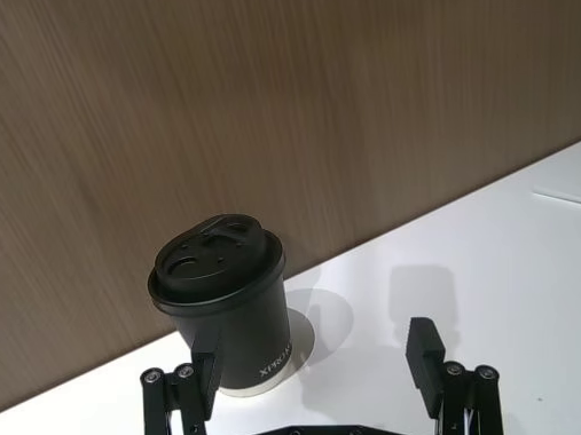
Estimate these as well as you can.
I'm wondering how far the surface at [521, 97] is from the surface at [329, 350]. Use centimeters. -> 35.3 cm
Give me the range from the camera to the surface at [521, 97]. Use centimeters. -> 48.6 cm
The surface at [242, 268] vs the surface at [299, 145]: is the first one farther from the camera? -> no
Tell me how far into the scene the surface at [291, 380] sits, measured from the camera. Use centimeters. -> 31.7 cm
